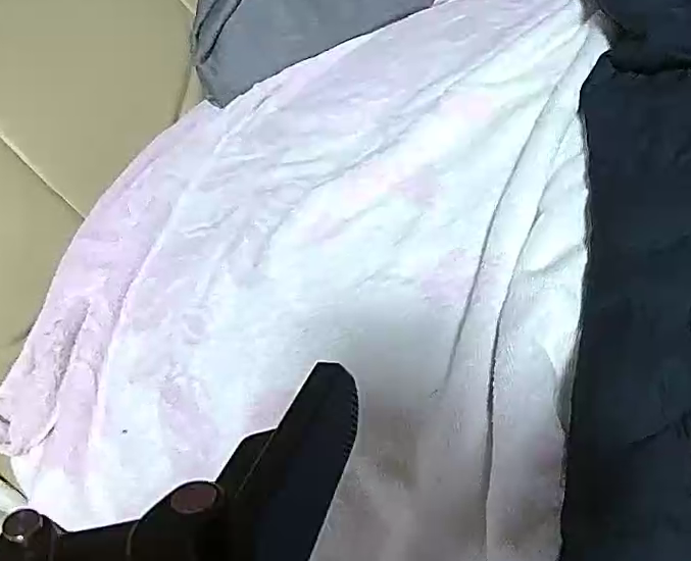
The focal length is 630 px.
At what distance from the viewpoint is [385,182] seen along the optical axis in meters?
0.41

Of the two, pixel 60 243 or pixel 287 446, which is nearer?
pixel 287 446

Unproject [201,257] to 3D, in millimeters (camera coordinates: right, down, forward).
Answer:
(-104, -14, 440)

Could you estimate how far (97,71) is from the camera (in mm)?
536

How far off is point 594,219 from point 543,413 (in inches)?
4.32

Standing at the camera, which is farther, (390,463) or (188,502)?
(390,463)

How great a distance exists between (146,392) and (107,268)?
127mm

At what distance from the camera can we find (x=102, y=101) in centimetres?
53.7

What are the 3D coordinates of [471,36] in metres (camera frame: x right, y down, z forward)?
(0.103, -0.213, 0.509)

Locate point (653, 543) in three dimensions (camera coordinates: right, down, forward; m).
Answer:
(0.105, 0.101, 0.197)

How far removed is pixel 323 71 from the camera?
556 mm

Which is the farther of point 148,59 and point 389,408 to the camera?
point 148,59

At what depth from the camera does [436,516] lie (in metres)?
0.27

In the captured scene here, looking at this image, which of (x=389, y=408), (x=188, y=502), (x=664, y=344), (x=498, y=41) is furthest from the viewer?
(x=498, y=41)

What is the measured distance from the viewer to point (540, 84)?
0.41m

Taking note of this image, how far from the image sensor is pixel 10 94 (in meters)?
0.48

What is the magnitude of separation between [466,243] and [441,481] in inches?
5.37

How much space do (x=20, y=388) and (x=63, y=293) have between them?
0.08 meters

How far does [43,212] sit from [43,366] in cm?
12.8

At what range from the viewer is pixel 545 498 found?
235 mm

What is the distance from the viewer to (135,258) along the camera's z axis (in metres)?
0.47

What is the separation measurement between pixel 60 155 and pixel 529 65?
0.40m

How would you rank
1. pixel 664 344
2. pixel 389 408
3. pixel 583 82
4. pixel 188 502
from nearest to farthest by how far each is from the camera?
1. pixel 188 502
2. pixel 664 344
3. pixel 389 408
4. pixel 583 82
